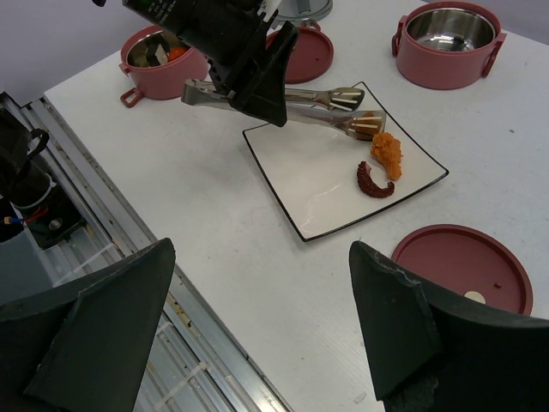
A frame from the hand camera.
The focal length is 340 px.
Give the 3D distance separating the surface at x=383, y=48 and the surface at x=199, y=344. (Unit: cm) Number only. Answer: 59
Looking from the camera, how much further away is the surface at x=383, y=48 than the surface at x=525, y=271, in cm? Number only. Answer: 25
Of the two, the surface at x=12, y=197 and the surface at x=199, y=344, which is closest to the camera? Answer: surface at x=199, y=344
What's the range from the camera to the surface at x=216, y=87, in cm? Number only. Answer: 37
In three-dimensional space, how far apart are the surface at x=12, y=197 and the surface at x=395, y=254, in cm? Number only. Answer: 53
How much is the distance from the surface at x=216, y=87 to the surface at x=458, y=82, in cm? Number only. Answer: 40
